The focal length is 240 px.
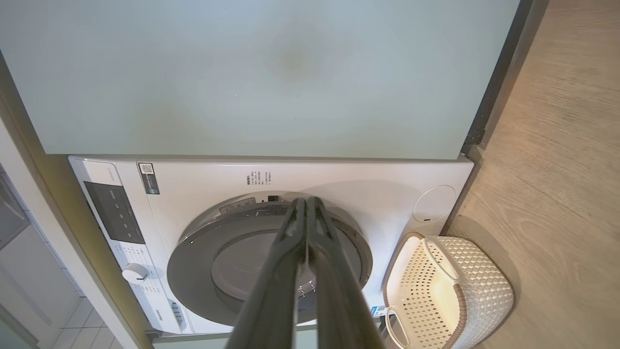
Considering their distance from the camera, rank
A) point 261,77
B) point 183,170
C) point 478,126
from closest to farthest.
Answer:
point 261,77 → point 183,170 → point 478,126

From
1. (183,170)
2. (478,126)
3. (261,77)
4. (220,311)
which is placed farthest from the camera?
(220,311)

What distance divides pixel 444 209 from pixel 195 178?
22.29 inches

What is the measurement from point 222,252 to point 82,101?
371 millimetres

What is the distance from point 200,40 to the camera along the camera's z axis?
0.33m

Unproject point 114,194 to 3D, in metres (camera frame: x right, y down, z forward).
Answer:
(-0.364, 0.040, 0.439)

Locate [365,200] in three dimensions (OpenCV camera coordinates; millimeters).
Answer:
(128, 61, 521)

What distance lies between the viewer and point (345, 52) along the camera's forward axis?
1.213ft

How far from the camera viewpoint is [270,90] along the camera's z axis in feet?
1.25

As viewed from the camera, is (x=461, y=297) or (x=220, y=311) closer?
(x=461, y=297)

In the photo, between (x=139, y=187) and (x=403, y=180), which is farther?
(x=403, y=180)

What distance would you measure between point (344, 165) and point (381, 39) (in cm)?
22.1

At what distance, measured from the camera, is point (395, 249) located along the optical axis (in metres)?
0.63

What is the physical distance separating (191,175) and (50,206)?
250 mm

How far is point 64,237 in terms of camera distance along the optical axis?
42.8cm

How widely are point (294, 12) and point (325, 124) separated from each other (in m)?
0.17

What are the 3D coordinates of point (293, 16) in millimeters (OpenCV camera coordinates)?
(-20, -224, 336)

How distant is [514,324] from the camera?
1.453 ft

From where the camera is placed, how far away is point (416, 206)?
55.5 centimetres

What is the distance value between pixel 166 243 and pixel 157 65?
0.36 m

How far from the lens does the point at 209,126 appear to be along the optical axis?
393 mm

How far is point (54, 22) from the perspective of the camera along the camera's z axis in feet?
0.96

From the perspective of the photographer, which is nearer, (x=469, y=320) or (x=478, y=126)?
(x=469, y=320)
